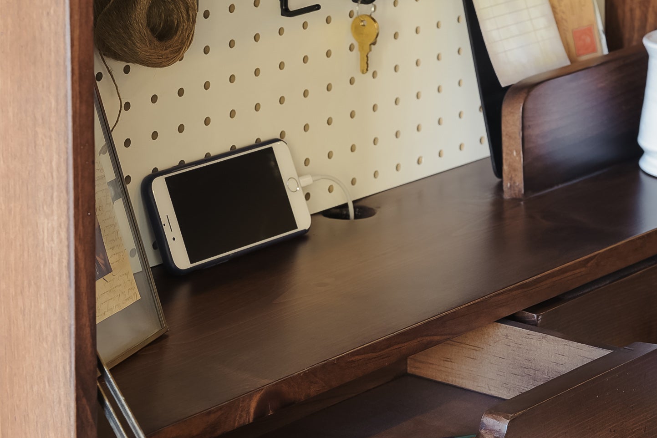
Please tell me the depth of the framed handwritten letter seen at (119, 261) as seen from the camera. 1.16 meters
Based on this photo, what's the distance between the framed handwritten letter seen at (119, 261) and the clipboard seen at (480, 53)? 0.47 meters
